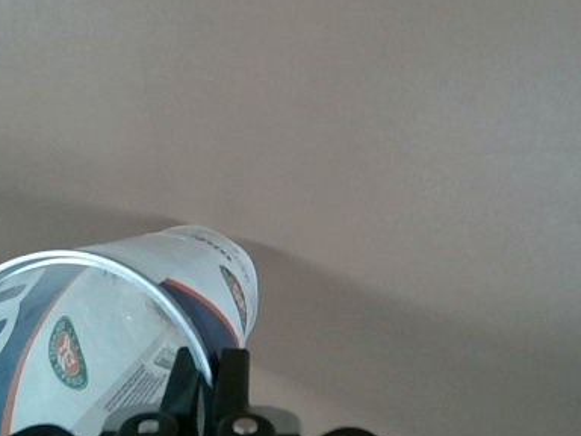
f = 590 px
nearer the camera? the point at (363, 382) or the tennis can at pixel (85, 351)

tennis can at pixel (85, 351)

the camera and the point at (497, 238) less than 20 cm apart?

no

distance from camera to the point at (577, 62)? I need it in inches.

14.1

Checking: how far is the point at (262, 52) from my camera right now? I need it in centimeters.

36.2

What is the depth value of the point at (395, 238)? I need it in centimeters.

37.3

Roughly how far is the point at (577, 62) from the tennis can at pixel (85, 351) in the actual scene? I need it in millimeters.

320

